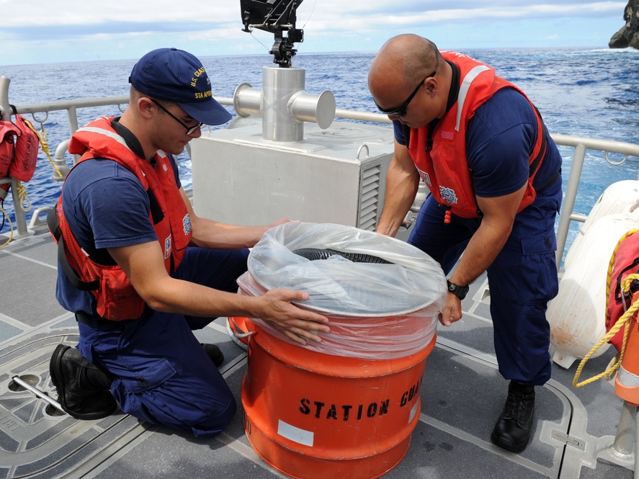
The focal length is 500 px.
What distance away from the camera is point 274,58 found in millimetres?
3064

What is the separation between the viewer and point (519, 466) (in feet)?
6.38

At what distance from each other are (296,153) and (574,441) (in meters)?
2.01

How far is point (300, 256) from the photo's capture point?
1.83 metres

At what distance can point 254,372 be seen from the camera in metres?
1.88

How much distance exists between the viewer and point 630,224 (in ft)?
8.83

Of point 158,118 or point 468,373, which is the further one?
point 468,373

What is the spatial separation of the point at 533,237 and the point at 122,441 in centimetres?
178

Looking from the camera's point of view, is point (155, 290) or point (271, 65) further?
point (271, 65)

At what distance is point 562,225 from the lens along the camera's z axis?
137 inches

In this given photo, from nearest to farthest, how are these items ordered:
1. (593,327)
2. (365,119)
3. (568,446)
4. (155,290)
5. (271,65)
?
(155,290) < (568,446) < (593,327) < (271,65) < (365,119)

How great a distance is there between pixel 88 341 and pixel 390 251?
125 centimetres

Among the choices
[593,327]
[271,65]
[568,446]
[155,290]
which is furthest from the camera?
[271,65]

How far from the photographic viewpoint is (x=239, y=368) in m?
2.48

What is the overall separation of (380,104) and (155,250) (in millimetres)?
900

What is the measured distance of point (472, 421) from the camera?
2174mm

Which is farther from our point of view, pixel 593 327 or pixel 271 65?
pixel 271 65

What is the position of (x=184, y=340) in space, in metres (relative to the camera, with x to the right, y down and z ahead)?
(-0.54, 0.41, 2.03)

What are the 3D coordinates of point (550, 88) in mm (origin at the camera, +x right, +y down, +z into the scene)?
(12907, -8432, 28039)

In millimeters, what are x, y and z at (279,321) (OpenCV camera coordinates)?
(-126, 258, 1579)

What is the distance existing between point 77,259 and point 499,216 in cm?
151

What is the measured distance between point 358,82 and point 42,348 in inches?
1275

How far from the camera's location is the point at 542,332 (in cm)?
204
